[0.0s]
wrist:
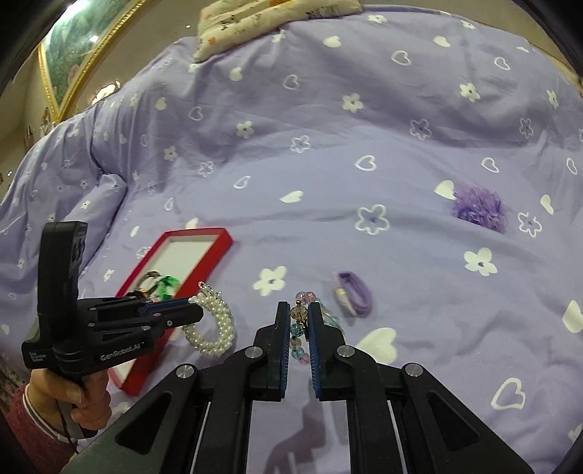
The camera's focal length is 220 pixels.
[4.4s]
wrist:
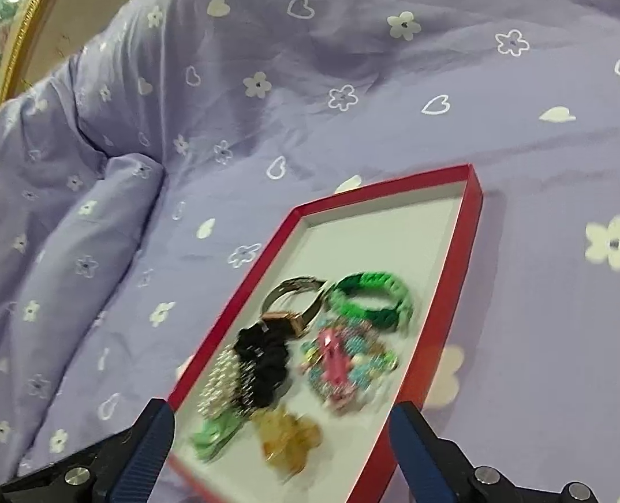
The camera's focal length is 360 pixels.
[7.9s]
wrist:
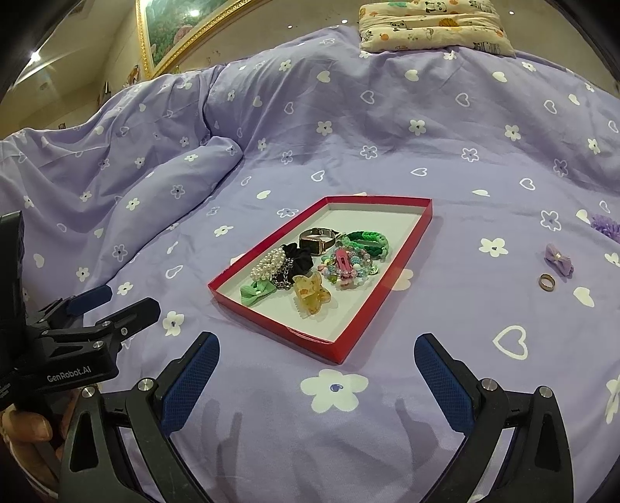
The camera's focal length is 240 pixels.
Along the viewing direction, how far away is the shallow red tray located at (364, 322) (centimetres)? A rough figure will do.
20 cm
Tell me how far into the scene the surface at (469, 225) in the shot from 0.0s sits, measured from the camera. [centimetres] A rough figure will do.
20 cm
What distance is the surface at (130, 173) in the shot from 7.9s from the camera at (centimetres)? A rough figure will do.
57 cm
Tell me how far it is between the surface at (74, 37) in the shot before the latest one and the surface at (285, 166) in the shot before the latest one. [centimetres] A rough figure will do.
95 cm
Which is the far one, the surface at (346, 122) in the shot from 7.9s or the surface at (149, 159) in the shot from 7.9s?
the surface at (149, 159) in the shot from 7.9s
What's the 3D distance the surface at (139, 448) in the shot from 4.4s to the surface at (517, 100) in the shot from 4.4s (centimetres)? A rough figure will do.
39 cm
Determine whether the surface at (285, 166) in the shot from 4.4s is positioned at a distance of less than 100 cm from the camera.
yes
